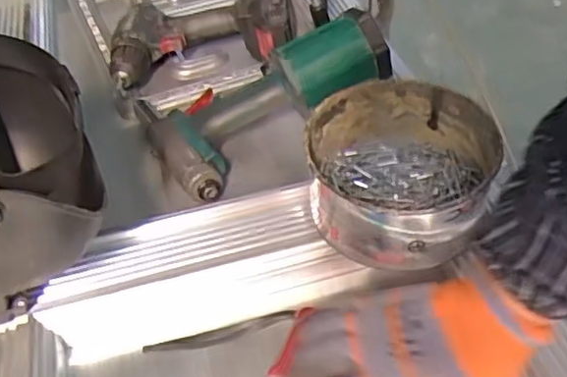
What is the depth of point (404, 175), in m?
0.545
